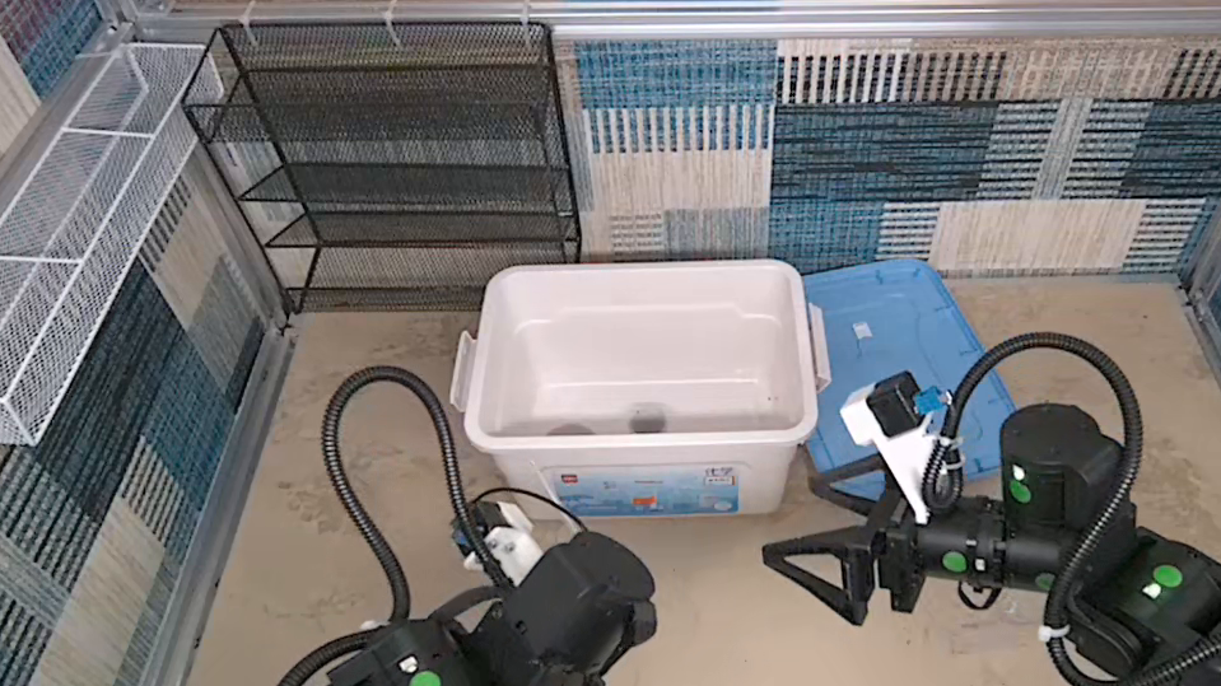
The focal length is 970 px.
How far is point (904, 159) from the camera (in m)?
1.152
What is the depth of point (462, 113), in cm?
107.6
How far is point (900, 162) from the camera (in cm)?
115.2
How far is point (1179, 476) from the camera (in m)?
1.059
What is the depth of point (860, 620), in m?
0.630
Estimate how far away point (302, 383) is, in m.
1.147
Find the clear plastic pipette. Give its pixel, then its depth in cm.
(638, 685), 90.3 cm
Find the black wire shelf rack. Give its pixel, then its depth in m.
(368, 164), 1.122 m
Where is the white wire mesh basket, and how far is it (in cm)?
(1, 354), 71.7 cm
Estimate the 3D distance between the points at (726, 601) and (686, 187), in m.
0.501
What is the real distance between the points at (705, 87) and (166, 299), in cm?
62.2
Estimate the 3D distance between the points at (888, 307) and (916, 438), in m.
0.622
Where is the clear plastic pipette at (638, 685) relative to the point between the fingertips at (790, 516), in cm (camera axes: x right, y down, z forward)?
-12.4, 18.6, 20.2
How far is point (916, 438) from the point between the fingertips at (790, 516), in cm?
12.7
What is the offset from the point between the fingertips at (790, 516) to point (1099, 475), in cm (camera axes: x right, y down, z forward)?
15.8, -4.5, -16.3
